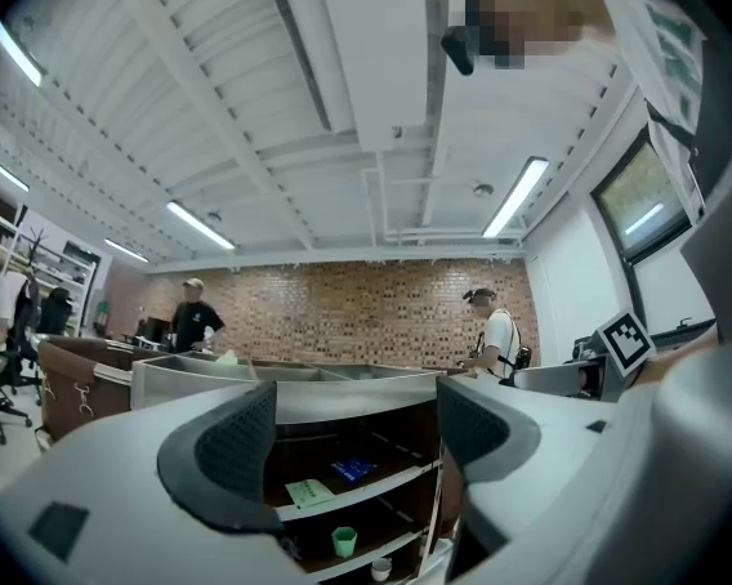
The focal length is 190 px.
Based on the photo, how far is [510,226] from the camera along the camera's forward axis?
2.553 metres

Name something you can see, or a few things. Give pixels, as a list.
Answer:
- white ceiling (376,74)

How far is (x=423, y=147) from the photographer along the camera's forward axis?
1.581 metres

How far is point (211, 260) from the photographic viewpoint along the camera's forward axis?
11.384ft

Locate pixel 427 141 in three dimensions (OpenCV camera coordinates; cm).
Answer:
(58.5, -142.5, 150.0)

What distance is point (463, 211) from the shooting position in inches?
95.01

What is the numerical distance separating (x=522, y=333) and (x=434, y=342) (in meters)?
1.355

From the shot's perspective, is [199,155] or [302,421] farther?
[199,155]

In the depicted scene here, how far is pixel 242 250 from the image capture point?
3.448 m

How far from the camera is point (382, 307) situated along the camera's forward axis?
2.801 meters

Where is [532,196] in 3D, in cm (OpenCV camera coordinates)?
(226.4, -127.3, 198.3)

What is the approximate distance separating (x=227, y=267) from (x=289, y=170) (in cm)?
261.4

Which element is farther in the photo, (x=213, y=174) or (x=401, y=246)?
(x=401, y=246)

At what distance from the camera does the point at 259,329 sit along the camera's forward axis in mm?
2962

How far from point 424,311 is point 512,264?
168.5cm

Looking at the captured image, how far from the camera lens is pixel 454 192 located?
2.103 metres

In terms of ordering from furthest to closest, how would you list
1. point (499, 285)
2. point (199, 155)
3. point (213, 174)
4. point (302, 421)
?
point (499, 285), point (213, 174), point (199, 155), point (302, 421)

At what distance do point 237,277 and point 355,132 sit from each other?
10.653 ft
